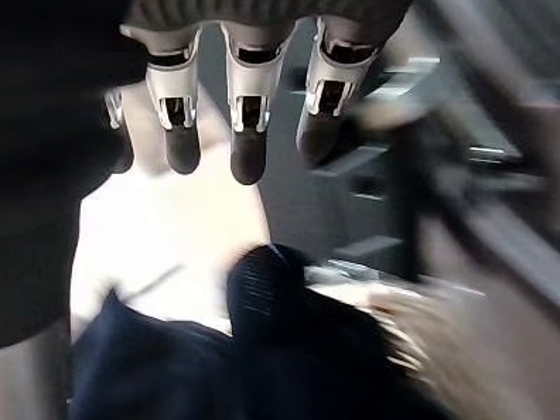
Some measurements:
Work out whether the surface at (x=547, y=294) or the surface at (x=279, y=2) is the more distant one. Answer in a sentence. Answer: The surface at (x=547, y=294) is the farther one.
farther from camera: the surface at (x=519, y=214) or the surface at (x=263, y=60)? Answer in a sentence. Answer: It's the surface at (x=519, y=214).
Not the pixel distance, the real one: how far is the surface at (x=36, y=391) from the surface at (x=96, y=170)? Answer in a sentence. Answer: It's about 3.9 centimeters.
I need to know if the surface at (x=36, y=391) is closer than 2.7 centimeters to the camera. True or false? Answer: False.
